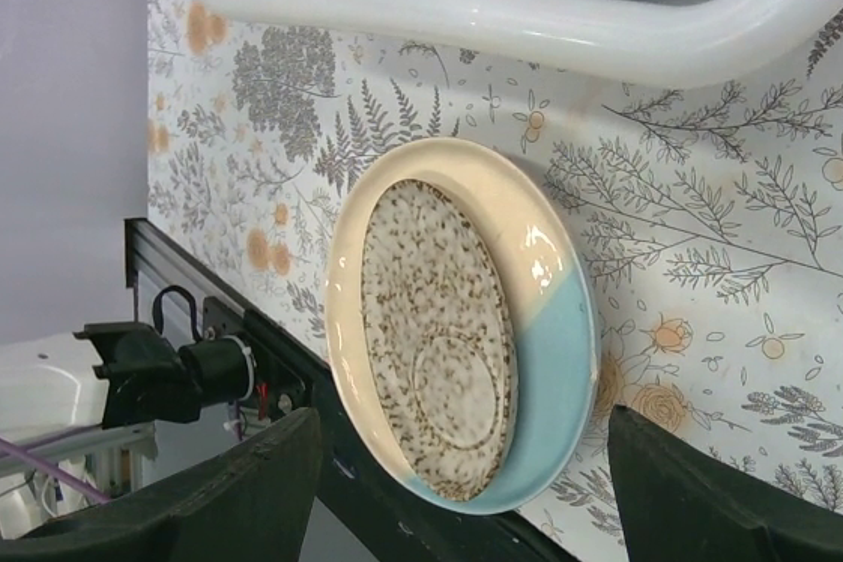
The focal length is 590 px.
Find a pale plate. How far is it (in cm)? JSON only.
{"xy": [520, 229], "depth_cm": 28.2}
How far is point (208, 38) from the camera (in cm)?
54.1
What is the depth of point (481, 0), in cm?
18.1
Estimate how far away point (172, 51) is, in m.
0.597
